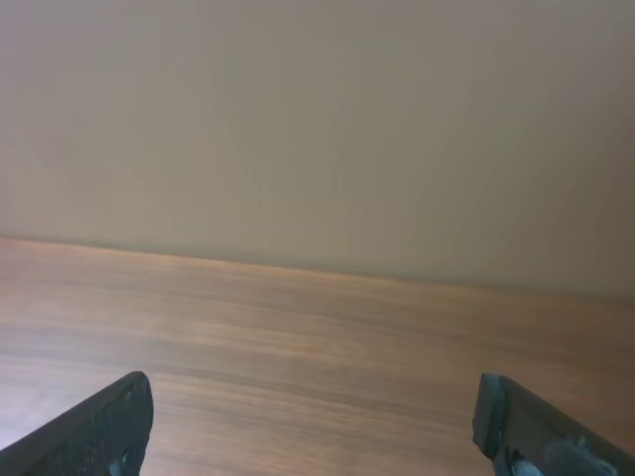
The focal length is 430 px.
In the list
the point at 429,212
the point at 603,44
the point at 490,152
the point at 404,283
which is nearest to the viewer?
the point at 603,44

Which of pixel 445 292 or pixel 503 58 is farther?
pixel 445 292

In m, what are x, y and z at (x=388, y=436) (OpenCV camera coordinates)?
(0.076, 0.214, 0.460)

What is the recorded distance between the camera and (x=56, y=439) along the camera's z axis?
2.45 inches

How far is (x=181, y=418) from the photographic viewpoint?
484mm

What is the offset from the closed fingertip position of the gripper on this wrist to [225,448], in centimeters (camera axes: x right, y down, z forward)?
(-9.7, 18.9, 35.8)

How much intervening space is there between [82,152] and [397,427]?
23.76 inches

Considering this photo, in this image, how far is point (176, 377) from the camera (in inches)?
20.89

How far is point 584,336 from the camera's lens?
0.567 metres

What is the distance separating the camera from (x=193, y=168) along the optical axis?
2.125 feet

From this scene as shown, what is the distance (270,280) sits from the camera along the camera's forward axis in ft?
2.225

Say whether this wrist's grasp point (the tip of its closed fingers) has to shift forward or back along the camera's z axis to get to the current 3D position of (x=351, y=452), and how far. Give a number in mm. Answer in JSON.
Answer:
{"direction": "forward", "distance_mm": 351}

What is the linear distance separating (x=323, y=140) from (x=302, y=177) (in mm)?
66

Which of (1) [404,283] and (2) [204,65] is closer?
(2) [204,65]

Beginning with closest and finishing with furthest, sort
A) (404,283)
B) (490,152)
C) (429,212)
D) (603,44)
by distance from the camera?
(603,44), (490,152), (429,212), (404,283)

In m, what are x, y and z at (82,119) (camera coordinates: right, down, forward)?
(-0.349, -0.176, 0.635)

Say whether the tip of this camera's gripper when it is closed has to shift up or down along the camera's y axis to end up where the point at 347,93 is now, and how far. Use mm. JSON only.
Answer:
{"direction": "up", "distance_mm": 218}

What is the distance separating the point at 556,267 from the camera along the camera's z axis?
2.043ft

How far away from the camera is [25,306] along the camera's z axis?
643 mm

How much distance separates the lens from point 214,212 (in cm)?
68.5

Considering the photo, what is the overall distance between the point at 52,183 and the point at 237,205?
1.068 feet

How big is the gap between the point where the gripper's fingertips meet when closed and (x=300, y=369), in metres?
0.460

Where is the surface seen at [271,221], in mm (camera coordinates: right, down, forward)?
(-71, -26, 674)

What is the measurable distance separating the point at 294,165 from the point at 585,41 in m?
0.376

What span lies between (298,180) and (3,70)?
1.490ft

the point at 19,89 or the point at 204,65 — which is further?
the point at 19,89

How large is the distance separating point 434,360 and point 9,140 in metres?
0.726
